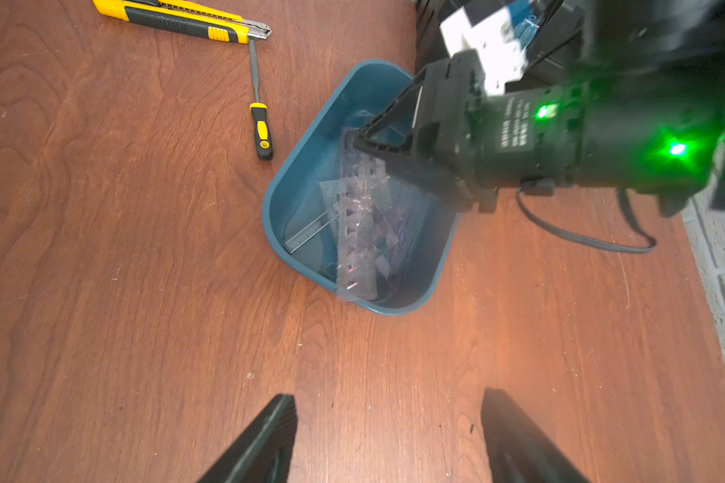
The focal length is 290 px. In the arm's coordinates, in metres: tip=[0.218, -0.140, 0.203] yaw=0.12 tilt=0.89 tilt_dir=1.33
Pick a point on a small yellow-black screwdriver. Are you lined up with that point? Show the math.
Small yellow-black screwdriver: at (261, 125)
Going straight down, the gripper lands at: (310, 364)
Error right in the picture ≈ -0.071 m
Error up in the picture ≈ 0.219 m
Picture right, in the arm's axes = (cos(yaw), sin(yaw)) = (cos(0.12), sin(0.12)) = (0.993, 0.120)
Picture up, in the arm's axes = (-sin(yaw), cos(yaw)) = (-0.120, 0.993)
Move = error right * picture right + error up * picture up = -0.071 * (0.993, 0.120) + 0.219 * (-0.120, 0.993) = (-0.097, 0.209) m
Target = tip + move = (0.218, -0.140) + (-0.097, 0.209) = (0.121, 0.069) m
Distance to move = sqrt((-0.097)^2 + 0.209^2) = 0.230 m
Lined up (within 0.02 m)? 0.230 >= 0.02, so no
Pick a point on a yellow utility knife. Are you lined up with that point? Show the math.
Yellow utility knife: at (180, 12)
Going straight down, the gripper lands at: (310, 364)
Error right in the picture ≈ -0.164 m
Error up in the picture ≈ 0.325 m
Picture right, in the arm's axes = (cos(yaw), sin(yaw)) = (cos(0.12), sin(0.12)) = (0.993, 0.120)
Picture up, in the arm's axes = (-sin(yaw), cos(yaw)) = (-0.120, 0.993)
Move = error right * picture right + error up * picture up = -0.164 * (0.993, 0.120) + 0.325 * (-0.120, 0.993) = (-0.202, 0.303) m
Target = tip + move = (0.218, -0.140) + (-0.202, 0.303) = (0.016, 0.163) m
Distance to move = sqrt((-0.202)^2 + 0.303^2) = 0.364 m
Lined up (within 0.02 m)? 0.364 >= 0.02, so no
